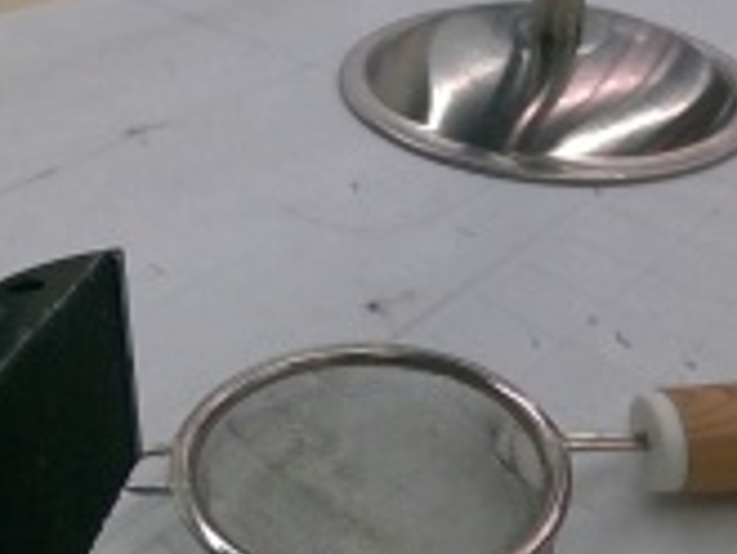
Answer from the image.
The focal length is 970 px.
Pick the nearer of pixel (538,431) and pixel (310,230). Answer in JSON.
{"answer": "pixel (538,431)"}

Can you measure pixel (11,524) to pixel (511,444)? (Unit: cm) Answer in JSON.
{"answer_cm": 13.2}

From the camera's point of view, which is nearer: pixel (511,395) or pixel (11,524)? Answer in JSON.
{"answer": "pixel (11,524)"}

